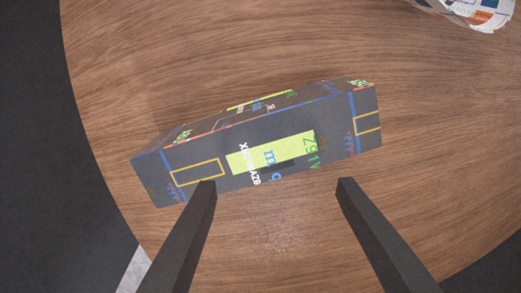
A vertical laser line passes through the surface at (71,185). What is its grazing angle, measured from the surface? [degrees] 0
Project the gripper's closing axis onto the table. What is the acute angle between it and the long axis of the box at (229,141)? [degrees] 17
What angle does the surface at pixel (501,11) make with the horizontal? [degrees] 77
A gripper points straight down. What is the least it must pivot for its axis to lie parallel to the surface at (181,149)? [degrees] 90
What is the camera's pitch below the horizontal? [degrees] 68
